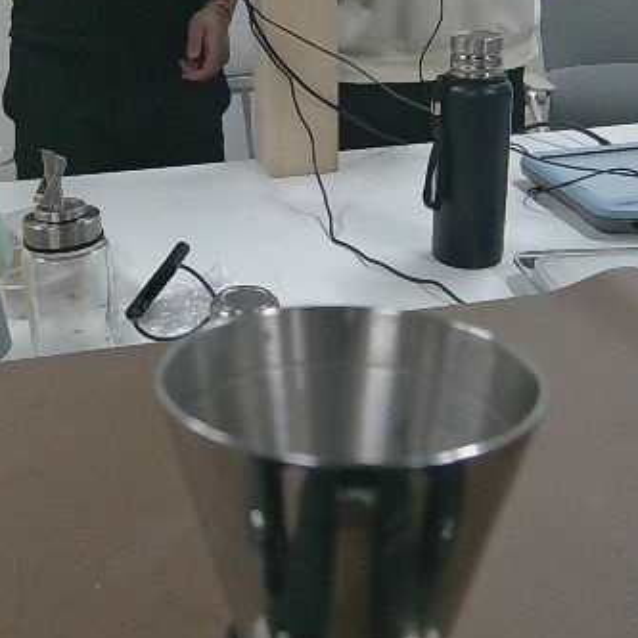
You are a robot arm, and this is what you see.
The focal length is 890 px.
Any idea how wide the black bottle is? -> 0.070 m.
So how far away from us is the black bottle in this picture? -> 0.823 m.
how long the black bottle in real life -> 0.228 m.
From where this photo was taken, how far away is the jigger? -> 0.169 m.
